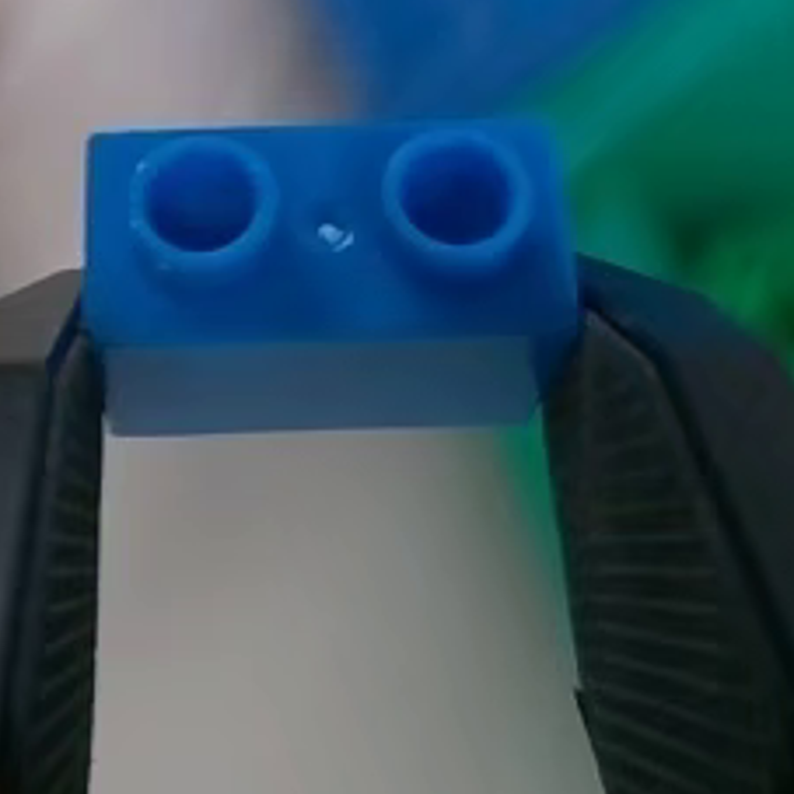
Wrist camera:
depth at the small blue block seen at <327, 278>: 0.09m.
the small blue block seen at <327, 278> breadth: 0.03m.
